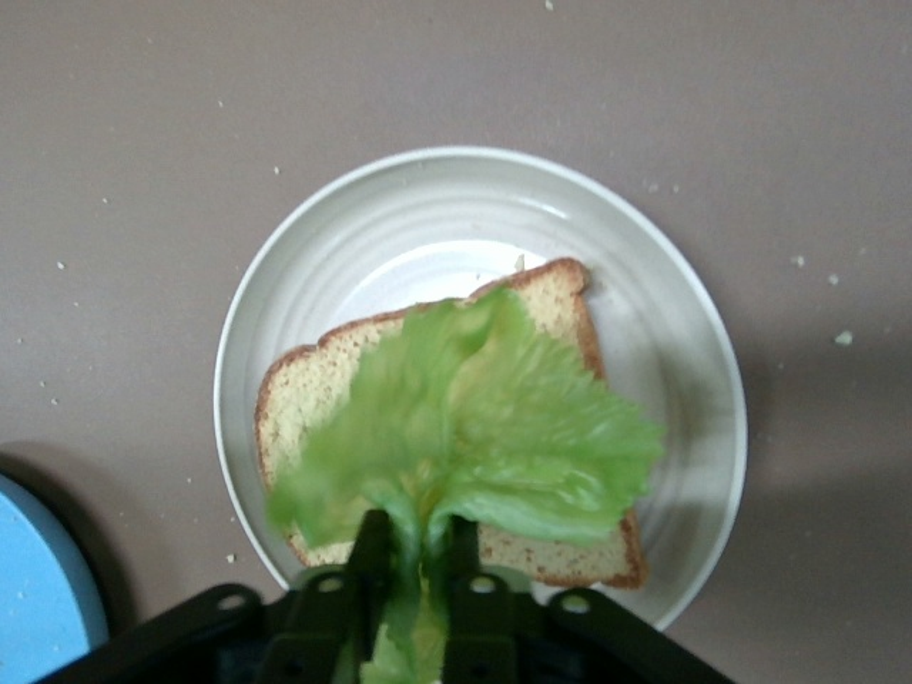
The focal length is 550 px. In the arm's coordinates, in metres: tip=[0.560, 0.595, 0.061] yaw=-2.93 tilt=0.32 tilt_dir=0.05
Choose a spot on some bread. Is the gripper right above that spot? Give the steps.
Bread: pixel (563, 307)
Spot straight below the gripper: (481, 479)
Offset right in the image ~ 0.036 m
Offset up in the image ~ 0.070 m
Image right, in the arm's axes = (cos(yaw), sin(yaw)) = (cos(-2.93), sin(-2.93)) = (-0.978, -0.210)
Image up, in the arm's axes = (-sin(yaw), cos(yaw)) = (0.210, -0.978)
Move = offset right * image right + offset up * image up = 0.036 * (-0.978, -0.210) + 0.070 * (0.210, -0.978) = (-0.021, -0.076) m
Goal = tip + move = (0.560, 0.595) + (-0.021, -0.076) = (0.539, 0.519) m
Distance to move = sqrt((-0.021)**2 + (-0.076)**2) = 0.079 m
Lined up (within 0.02 m)? 0.079 >= 0.02, so no
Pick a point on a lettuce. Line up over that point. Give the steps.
Lettuce: pixel (470, 435)
Spot straight below the gripper: (481, 479)
Offset right in the image ~ 0.018 m
Offset up in the image ~ 0.036 m
Image right, in the arm's axes = (cos(yaw), sin(yaw)) = (cos(-2.93), sin(-2.93)) = (-0.978, -0.210)
Image up, in the arm's axes = (-sin(yaw), cos(yaw)) = (0.210, -0.978)
Move = offset right * image right + offset up * image up = 0.018 * (-0.978, -0.210) + 0.036 * (0.210, -0.978) = (-0.010, -0.039) m
Goal = tip + move = (0.560, 0.595) + (-0.010, -0.039) = (0.550, 0.556) m
Distance to move = sqrt((-0.010)**2 + (-0.039)**2) = 0.040 m
Lined up before moving (within 0.02 m)? 0.040 >= 0.02, so no
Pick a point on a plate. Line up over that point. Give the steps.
Plate: pixel (671, 329)
Spot straight below the gripper: (481, 479)
Offset right in the image ~ 0.072 m
Offset up in the image ~ 0.062 m
Image right, in the arm's axes = (cos(yaw), sin(yaw)) = (cos(-2.93), sin(-2.93)) = (-0.978, -0.210)
Image up, in the arm's axes = (-sin(yaw), cos(yaw)) = (0.210, -0.978)
Move = offset right * image right + offset up * image up = 0.072 * (-0.978, -0.210) + 0.062 * (0.210, -0.978) = (-0.057, -0.076) m
Goal = tip + move = (0.560, 0.595) + (-0.057, -0.076) = (0.503, 0.519) m
Distance to move = sqrt((-0.057)**2 + (-0.076)**2) = 0.095 m
Lined up before moving (within 0.02 m)? 0.095 >= 0.02, so no
